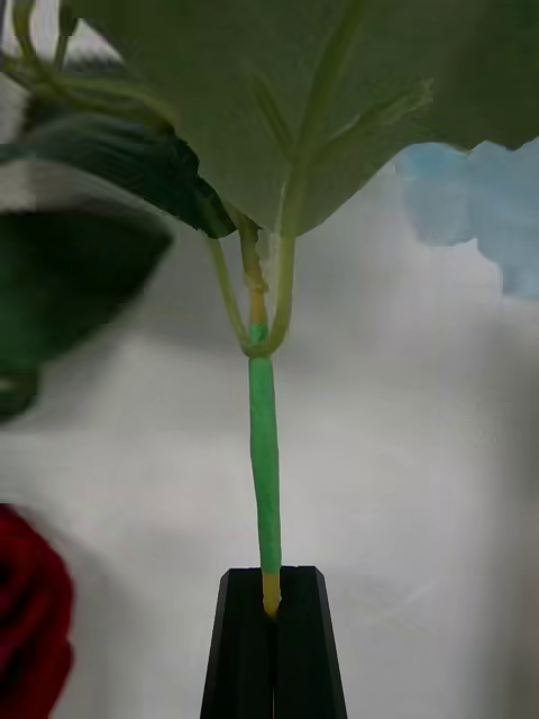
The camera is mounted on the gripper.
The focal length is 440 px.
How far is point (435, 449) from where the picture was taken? 143 millimeters
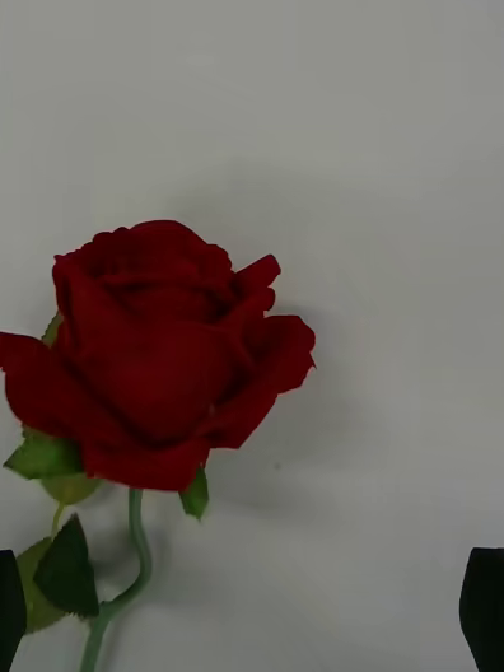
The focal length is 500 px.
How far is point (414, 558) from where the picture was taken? 186 millimeters
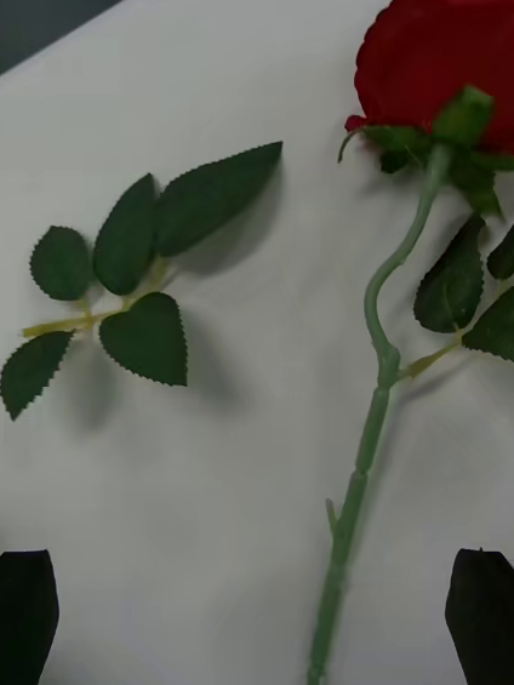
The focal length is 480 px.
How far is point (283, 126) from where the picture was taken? 221 millimeters
